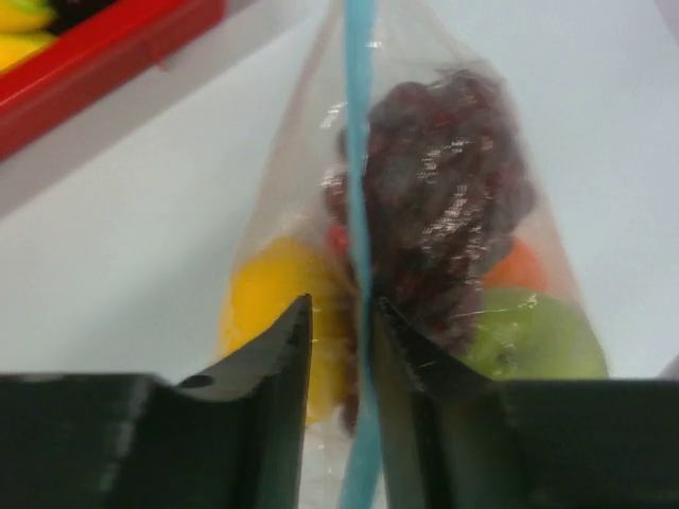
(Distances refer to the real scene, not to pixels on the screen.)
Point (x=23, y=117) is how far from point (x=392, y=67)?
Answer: My estimate is 0.228 m.
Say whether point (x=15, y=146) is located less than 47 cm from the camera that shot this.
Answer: yes
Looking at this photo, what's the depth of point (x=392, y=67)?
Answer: That's 0.298 m.
